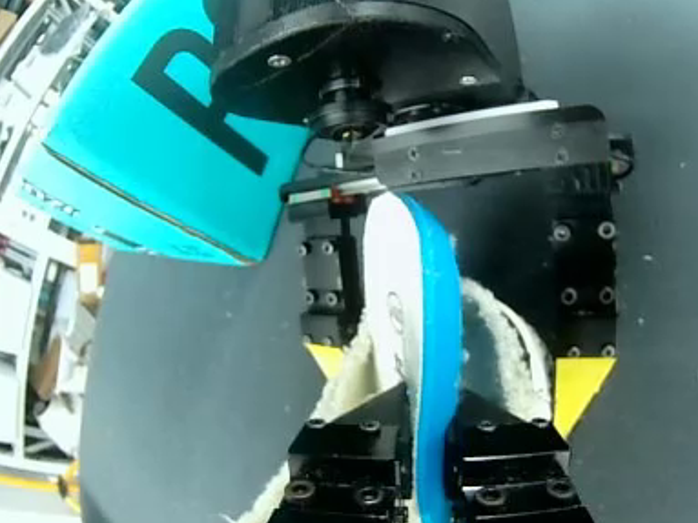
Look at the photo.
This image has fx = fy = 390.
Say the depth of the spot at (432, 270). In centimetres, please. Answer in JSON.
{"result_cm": 8.8}
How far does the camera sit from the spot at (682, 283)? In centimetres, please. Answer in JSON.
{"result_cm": 11.1}
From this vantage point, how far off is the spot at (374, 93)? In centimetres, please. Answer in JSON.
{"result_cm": 9.0}
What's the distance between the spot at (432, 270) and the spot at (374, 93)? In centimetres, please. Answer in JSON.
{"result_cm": 4.6}
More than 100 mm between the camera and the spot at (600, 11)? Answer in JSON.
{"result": true}
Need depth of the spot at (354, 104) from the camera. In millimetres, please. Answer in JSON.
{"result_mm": 81}
